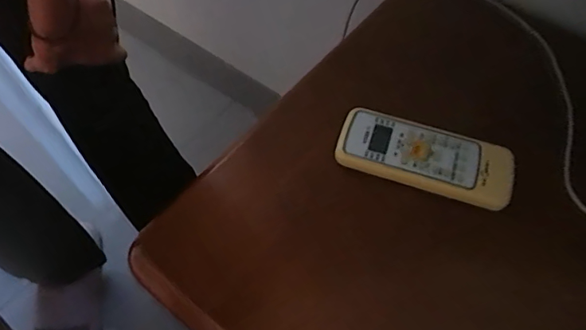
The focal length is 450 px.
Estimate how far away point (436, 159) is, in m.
0.341
